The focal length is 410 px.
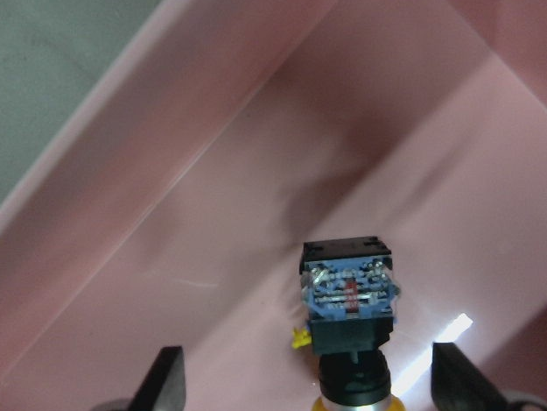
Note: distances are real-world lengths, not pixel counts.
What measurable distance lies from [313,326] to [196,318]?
2.40 inches

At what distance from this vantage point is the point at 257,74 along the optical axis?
0.526 ft

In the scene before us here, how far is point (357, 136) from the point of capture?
16.9 centimetres

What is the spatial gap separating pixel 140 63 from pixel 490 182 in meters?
0.151

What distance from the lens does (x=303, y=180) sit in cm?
17.3

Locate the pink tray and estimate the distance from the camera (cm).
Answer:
(169,127), 11.7 cm

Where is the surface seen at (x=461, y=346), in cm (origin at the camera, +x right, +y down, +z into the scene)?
(8.6, 6.4, 18.4)

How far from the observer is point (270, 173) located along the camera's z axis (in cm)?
17.3

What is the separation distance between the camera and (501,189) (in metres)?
0.171

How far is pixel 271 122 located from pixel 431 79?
6.7 cm

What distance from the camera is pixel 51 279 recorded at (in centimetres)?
14.0

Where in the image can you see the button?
(347,324)

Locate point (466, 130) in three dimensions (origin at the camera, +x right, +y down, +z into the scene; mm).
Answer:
(80, -31, 167)

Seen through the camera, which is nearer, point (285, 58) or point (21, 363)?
point (285, 58)

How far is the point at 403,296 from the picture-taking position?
0.593 feet

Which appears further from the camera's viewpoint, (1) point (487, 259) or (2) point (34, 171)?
(1) point (487, 259)

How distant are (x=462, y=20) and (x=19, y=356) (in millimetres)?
245

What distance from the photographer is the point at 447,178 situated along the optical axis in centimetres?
17.1
